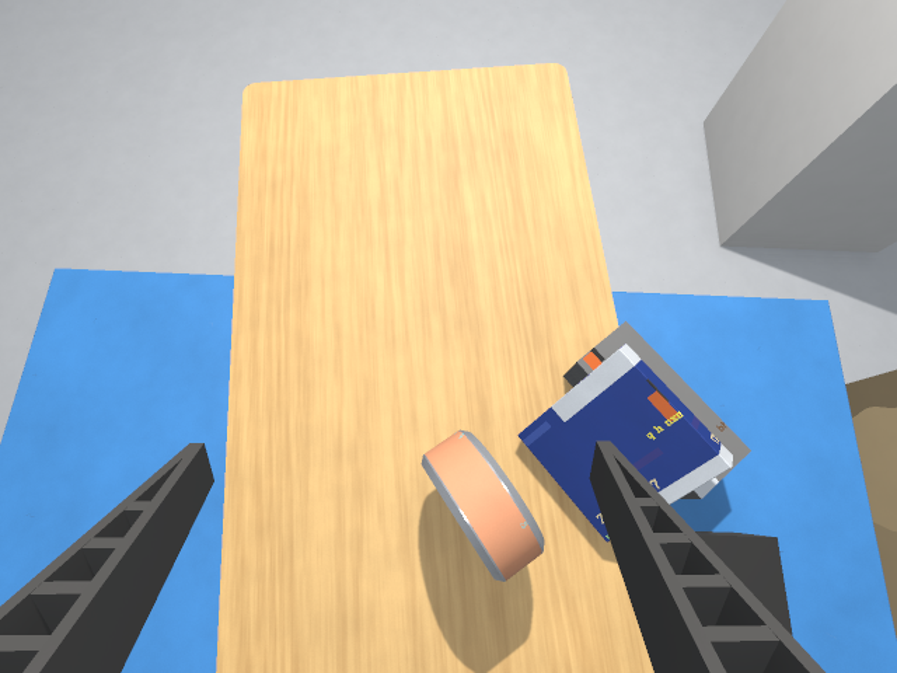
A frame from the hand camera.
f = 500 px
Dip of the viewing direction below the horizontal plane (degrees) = 72 deg
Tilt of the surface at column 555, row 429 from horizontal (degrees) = 42 deg
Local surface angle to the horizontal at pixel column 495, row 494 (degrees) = 1 deg
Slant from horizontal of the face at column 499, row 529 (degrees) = 20 deg
